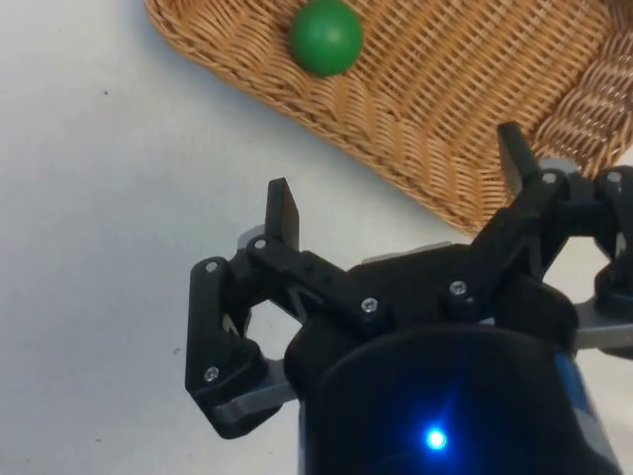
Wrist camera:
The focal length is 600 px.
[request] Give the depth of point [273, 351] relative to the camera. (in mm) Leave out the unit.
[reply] 517
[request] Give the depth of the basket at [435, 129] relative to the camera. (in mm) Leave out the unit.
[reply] 417
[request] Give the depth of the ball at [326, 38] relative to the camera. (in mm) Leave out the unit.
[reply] 350
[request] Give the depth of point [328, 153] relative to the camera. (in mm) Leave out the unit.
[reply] 433
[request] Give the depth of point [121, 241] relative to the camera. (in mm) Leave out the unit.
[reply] 458
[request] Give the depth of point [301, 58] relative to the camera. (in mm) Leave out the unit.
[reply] 360
